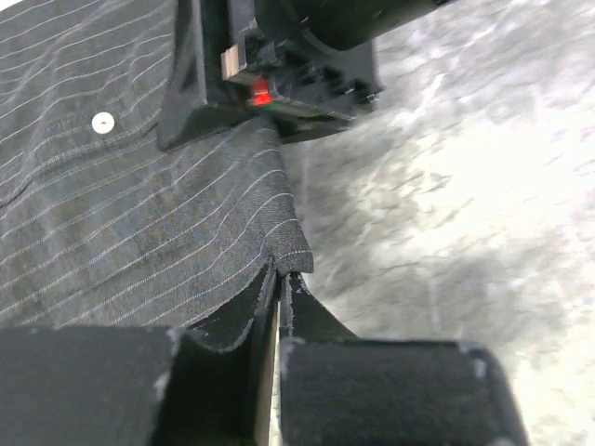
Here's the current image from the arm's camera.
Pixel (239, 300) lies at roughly 0.100 m from the camera.
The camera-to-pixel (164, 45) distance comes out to 0.218 m.
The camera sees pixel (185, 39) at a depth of 0.154 m.
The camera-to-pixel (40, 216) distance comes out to 0.208 m.
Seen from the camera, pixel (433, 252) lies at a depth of 0.219 m.
